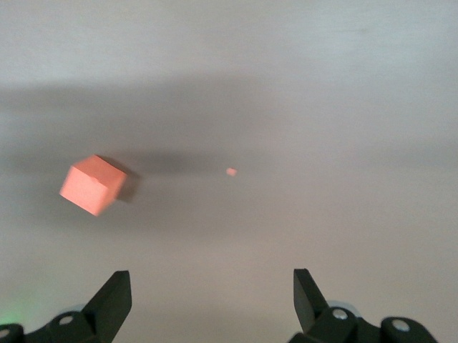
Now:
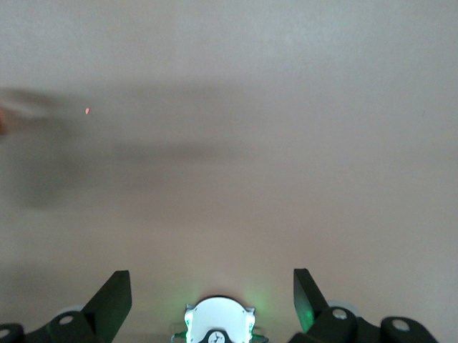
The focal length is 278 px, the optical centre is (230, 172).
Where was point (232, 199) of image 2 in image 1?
[400, 275]
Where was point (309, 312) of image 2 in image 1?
on the gripper
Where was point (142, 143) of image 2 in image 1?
[292, 211]
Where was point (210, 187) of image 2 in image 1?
[373, 261]
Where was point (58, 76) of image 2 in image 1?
[195, 135]
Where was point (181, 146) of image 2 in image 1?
[342, 213]
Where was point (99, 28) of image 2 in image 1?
[255, 77]
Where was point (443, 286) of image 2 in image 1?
out of view
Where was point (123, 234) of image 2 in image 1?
[252, 310]
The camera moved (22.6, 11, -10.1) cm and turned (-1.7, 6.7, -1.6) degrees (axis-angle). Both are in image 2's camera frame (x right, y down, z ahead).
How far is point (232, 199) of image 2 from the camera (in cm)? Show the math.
Match in image 1: (400, 275)
Lens distortion: small
Without the rotation = (400, 275) rotated by (1.7, -6.7, 1.6) degrees = (354, 264)
Shift in x = 354 - 232 = 122 px
Pixels from centre = 354 - 230 = 124 px
Depth = (focal length · move right - pixels from centre · move ahead) / shift = (278 · 22.6 - 124 · (-10.1)) / 122 = (6282.8 - (-1252.4)) / 122 = 7535.2 / 122 = 61.8 cm
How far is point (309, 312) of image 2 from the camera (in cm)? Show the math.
Match in image 1: it moves with the camera, so can't triangulate
Depth ≈ 11.7 cm
